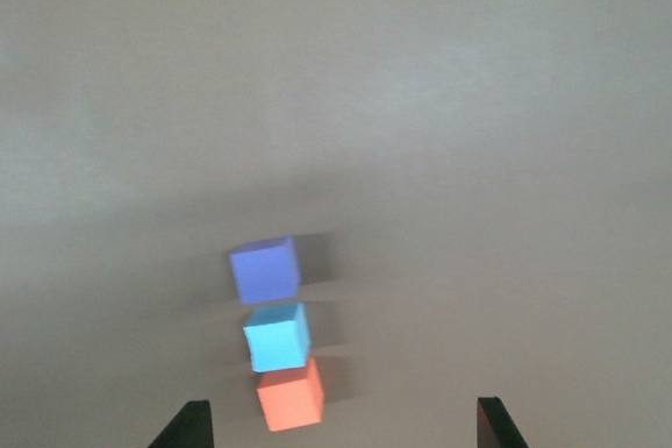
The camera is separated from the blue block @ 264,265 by 49.8cm.
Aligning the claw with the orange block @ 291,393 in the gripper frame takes 8.6cm left and 16.5cm down.
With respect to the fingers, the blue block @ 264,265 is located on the left.
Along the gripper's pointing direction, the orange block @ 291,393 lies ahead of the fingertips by 35.8cm.
